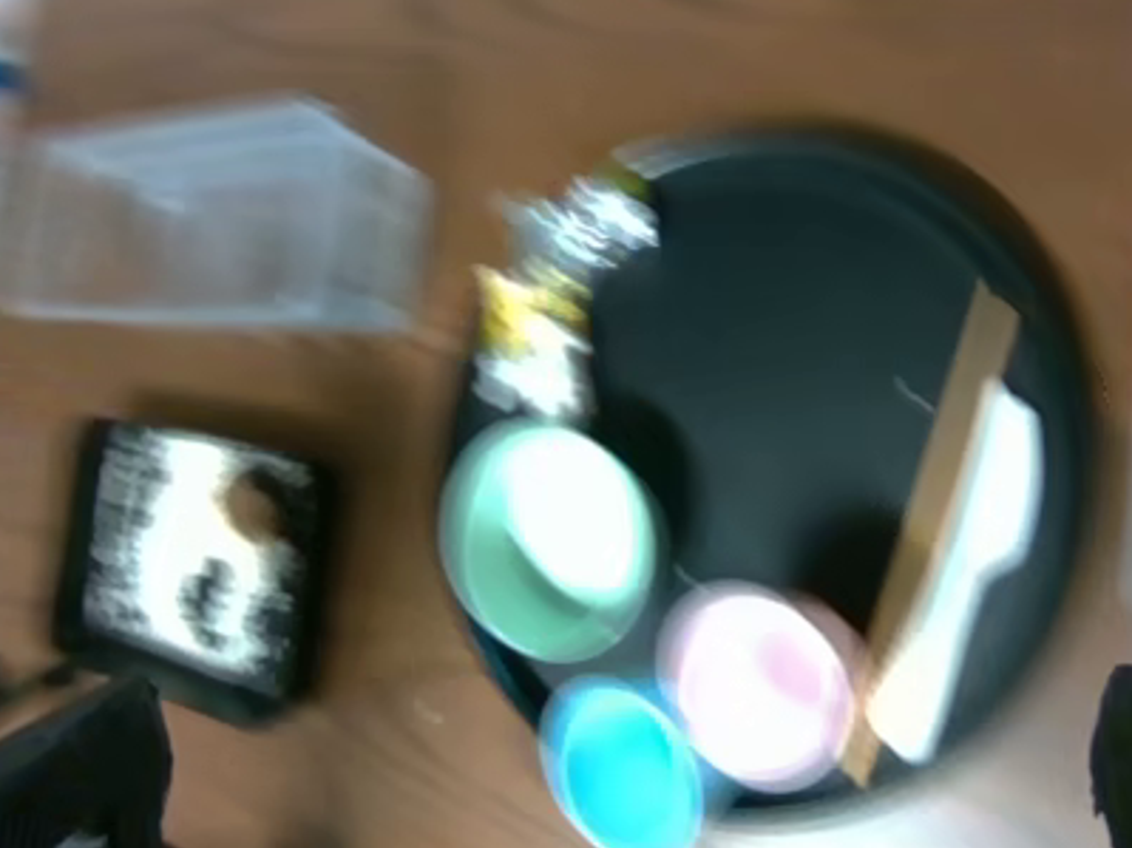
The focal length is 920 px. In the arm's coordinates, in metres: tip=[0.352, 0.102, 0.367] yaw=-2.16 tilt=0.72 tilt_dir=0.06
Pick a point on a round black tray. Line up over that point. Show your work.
Round black tray: at (781, 321)
Going straight down, the gripper lands at: (1011, 578)
Offset right in the picture ≈ -0.109 m
Offset up in the picture ≈ 0.131 m
Picture right, in the arm's axes = (cos(yaw), sin(yaw)) = (cos(-2.16), sin(-2.16)) = (-0.556, -0.831)
Picture up, in the arm's axes = (-sin(yaw), cos(yaw)) = (0.831, -0.556)
Move = offset right × picture right + offset up × picture up = -0.109 × (-0.556, -0.831) + 0.131 × (0.831, -0.556) = (0.169, 0.018) m
New position = tip + move = (0.352, 0.102) + (0.169, 0.018) = (0.521, 0.120) m
Length of the move = √(0.169² + 0.018²) = 0.170 m
Lined up to begin with (within 0.02 m)? 0.170 ≥ 0.02, so no
